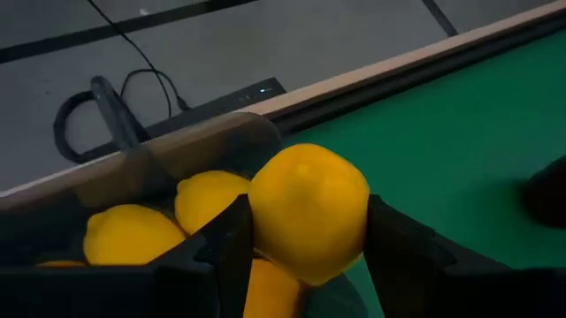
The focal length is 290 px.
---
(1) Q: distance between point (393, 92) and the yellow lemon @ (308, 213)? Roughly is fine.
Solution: 9 in.
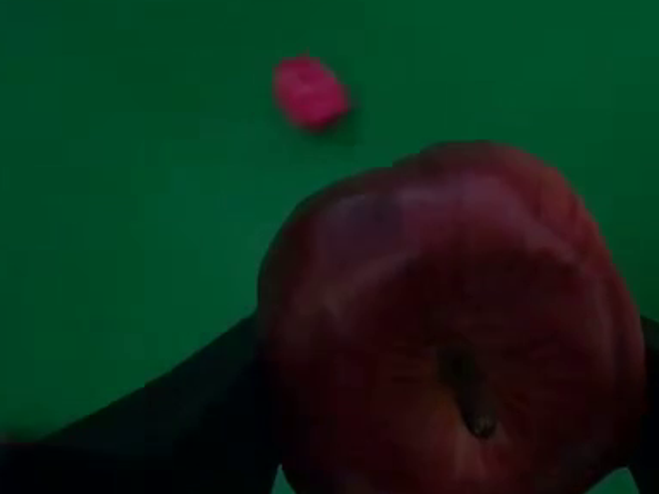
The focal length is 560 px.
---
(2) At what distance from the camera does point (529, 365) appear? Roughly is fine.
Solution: 3 in.
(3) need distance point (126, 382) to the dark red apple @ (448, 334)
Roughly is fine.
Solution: 9 in.
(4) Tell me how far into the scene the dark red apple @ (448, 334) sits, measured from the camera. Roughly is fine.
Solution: 3 in.
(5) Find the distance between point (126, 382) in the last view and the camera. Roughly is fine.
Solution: 10 in.
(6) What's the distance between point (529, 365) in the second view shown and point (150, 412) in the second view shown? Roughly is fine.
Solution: 2 in.
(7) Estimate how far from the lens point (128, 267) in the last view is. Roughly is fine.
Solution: 11 in.
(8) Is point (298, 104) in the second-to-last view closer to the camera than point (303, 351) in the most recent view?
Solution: Nope.
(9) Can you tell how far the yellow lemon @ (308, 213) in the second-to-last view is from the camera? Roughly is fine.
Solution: 3 in.
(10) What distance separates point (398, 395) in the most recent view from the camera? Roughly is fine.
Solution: 3 in.
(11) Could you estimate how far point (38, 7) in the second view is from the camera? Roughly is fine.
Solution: 12 in.
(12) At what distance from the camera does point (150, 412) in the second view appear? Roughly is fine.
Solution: 3 in.
